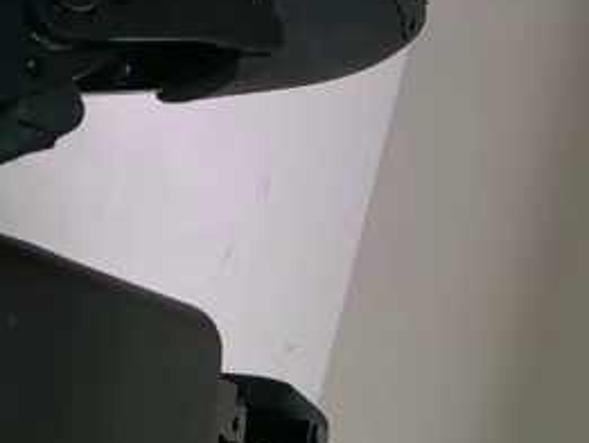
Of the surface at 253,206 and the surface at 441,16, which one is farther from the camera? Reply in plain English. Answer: The surface at 441,16 is deeper.
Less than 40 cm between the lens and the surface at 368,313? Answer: No
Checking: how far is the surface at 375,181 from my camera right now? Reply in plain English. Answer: Around 71.2 cm.
